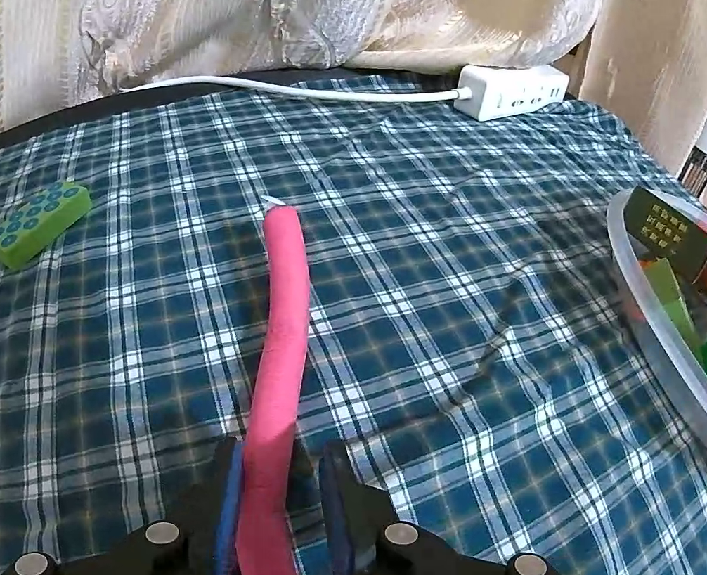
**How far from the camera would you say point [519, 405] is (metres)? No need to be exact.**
Depth: 0.16 metres.

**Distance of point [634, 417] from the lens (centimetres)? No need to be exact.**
It's about 16 centimetres away.

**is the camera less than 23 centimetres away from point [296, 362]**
Yes

